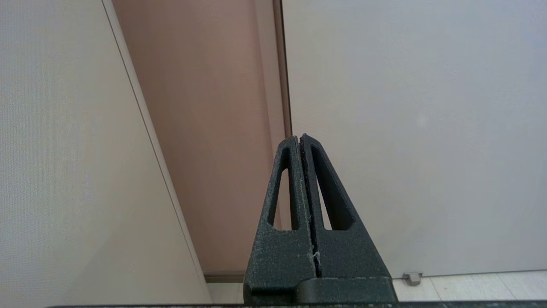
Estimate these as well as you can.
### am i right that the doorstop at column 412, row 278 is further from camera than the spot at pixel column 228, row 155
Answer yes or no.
Yes

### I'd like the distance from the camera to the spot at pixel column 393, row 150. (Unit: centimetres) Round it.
62 cm

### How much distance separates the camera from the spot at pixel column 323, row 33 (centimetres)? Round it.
51 cm

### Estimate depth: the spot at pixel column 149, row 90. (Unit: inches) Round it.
24 in

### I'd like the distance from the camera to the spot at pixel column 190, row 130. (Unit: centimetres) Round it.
65 cm

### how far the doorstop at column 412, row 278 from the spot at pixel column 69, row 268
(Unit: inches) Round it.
32 in

